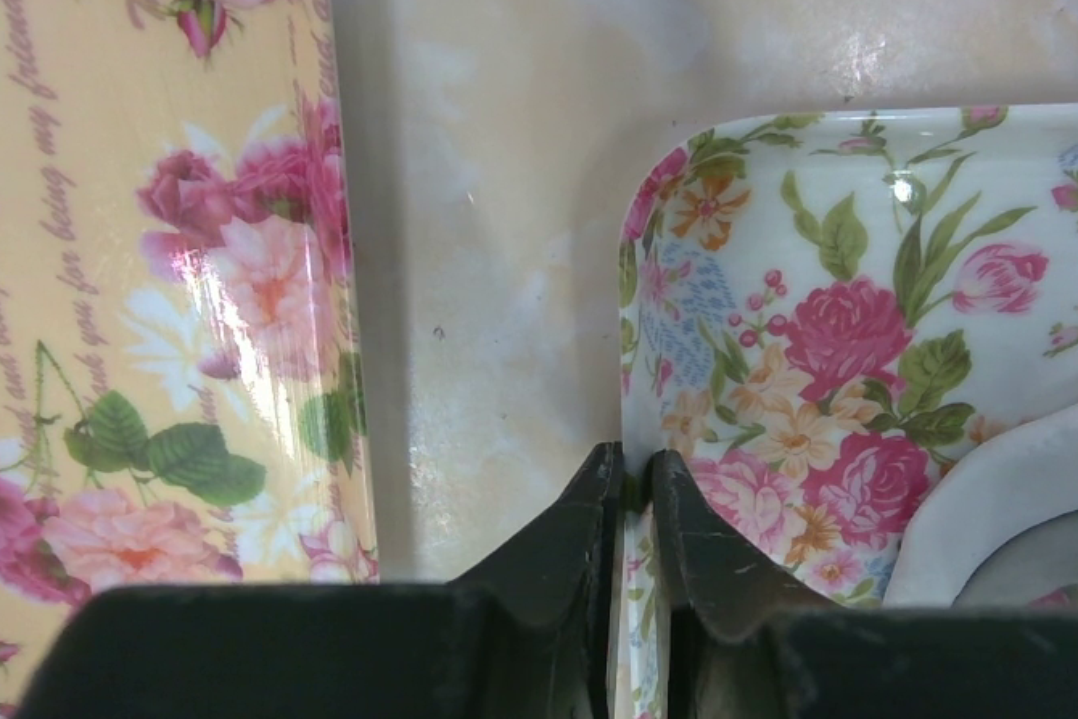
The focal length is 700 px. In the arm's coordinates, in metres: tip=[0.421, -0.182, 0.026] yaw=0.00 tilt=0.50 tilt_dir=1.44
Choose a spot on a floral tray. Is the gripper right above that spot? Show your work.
Floral tray: at (909, 272)
Spot straight below the gripper: (634, 467)
Offset right in the picture ≈ 0.056 m
Offset up in the picture ≈ 0.041 m
Picture right, in the arm's axes = (cos(yaw), sin(yaw)) = (cos(0.00), sin(0.00)) = (1.000, 0.000)
Picture up, in the arm's axes = (-sin(yaw), cos(yaw)) = (0.000, 1.000)
Move = offset right * picture right + offset up * picture up = 0.056 * (1.000, 0.000) + 0.041 * (0.000, 1.000) = (0.056, 0.041) m
Target = tip + move = (0.421, -0.182) + (0.056, 0.041) = (0.477, -0.141) m
Distance to move = sqrt(0.056^2 + 0.041^2) = 0.069 m
Lined up (within 0.02 m)? 0.069 >= 0.02, so no
